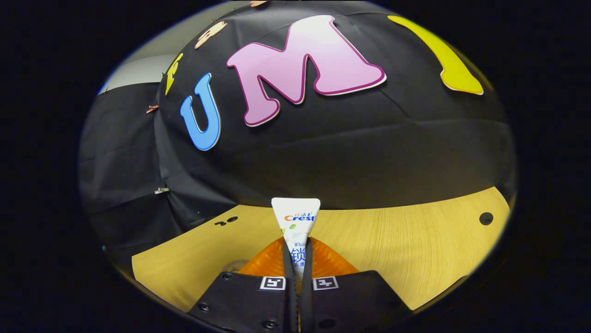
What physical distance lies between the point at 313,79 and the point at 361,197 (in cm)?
34.1

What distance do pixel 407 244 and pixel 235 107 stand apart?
1.861ft

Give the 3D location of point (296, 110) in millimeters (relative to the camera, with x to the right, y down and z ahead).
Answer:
(0, -154, 314)

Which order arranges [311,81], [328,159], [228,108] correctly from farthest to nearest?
[228,108]
[328,159]
[311,81]

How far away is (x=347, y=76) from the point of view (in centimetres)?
23.1

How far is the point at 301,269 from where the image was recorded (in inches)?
3.39

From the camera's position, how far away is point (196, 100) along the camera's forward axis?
17.04 inches

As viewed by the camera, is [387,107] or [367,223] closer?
[387,107]

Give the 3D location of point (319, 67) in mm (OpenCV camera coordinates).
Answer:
(48, -250, 243)

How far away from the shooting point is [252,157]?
453 millimetres

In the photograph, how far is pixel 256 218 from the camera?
545 millimetres

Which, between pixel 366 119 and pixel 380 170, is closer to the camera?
pixel 366 119

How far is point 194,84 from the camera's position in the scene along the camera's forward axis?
401mm

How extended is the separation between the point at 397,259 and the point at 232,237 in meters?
0.47

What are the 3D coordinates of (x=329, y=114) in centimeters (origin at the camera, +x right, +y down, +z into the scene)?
(6.9, -13.5, 28.7)

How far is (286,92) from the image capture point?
0.30 m

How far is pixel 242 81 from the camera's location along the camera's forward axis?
1.077 feet

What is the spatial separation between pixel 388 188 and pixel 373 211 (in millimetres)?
88

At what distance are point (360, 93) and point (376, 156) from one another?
15.3 cm

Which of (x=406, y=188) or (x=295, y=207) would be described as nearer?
(x=295, y=207)

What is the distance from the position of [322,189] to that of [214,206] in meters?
0.71

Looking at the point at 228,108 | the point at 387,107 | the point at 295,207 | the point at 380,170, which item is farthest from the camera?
the point at 228,108

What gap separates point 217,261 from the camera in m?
0.29
